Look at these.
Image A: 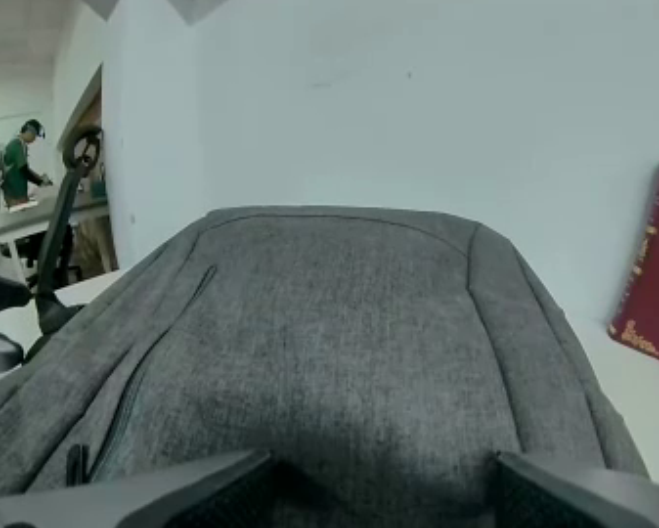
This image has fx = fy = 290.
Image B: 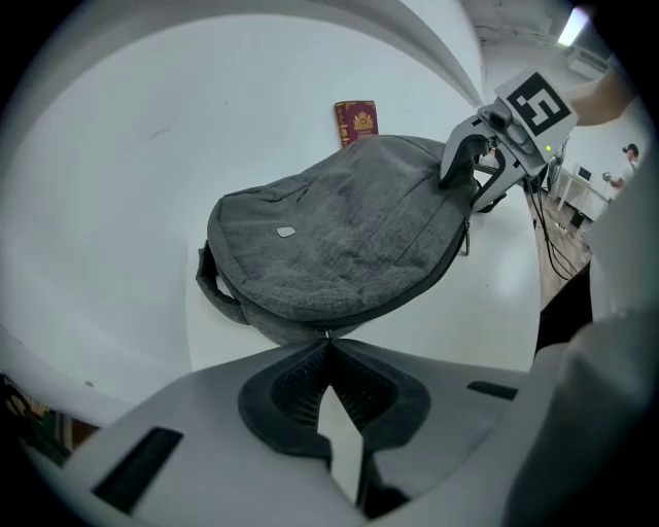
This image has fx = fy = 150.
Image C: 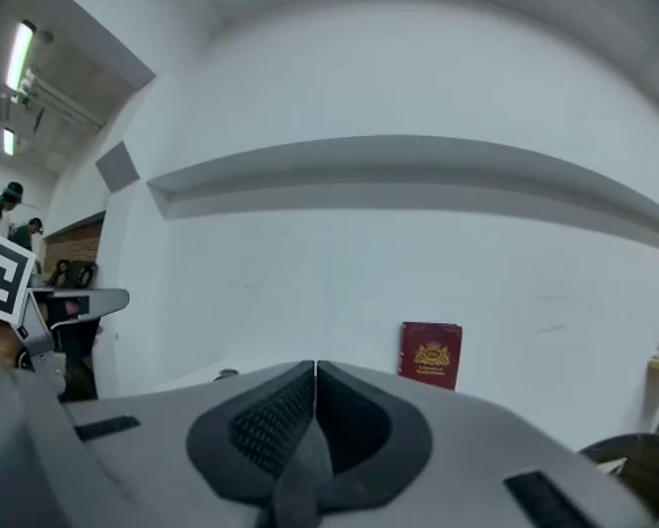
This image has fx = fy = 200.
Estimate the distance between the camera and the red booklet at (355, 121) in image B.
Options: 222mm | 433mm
433mm
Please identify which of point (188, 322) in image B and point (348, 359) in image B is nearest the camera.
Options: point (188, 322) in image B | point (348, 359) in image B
point (348, 359) in image B
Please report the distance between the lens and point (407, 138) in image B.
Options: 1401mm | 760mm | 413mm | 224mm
224mm
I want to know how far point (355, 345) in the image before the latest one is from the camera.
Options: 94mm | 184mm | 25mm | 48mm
94mm
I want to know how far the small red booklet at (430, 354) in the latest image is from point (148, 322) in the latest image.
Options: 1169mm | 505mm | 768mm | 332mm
1169mm
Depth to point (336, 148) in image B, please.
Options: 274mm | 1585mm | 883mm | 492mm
492mm
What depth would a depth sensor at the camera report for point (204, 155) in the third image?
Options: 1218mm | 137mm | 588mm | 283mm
588mm
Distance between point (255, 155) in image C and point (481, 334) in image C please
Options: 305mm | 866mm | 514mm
866mm
